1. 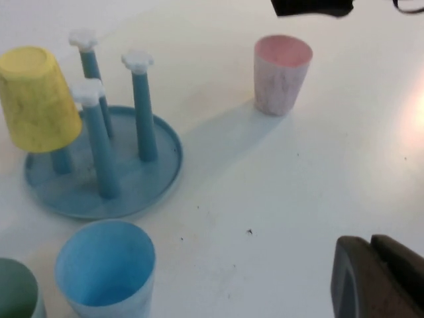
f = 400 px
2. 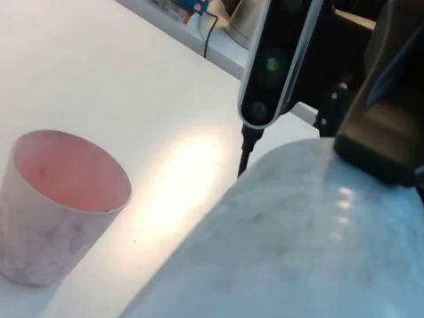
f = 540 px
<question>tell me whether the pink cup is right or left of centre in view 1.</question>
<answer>Right.</answer>
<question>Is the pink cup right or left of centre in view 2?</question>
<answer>Left.</answer>
